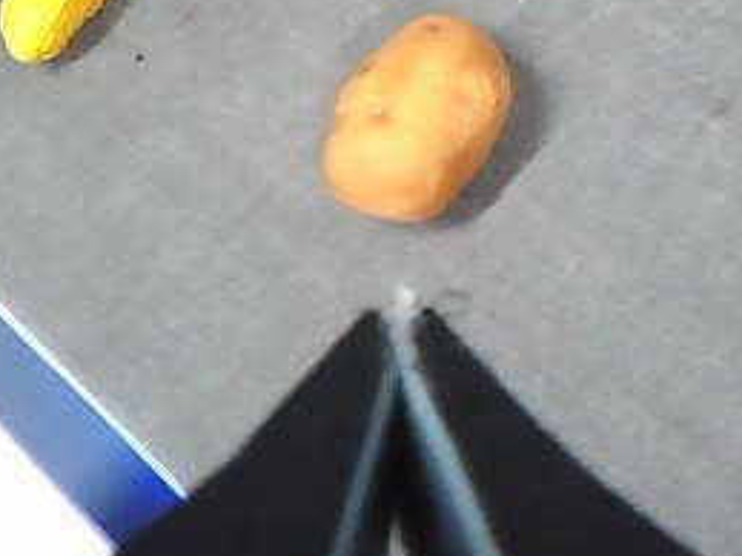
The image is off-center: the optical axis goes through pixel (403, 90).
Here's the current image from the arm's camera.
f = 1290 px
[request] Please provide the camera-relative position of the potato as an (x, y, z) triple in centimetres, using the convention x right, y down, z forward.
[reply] (0.7, 0.7, 49.0)
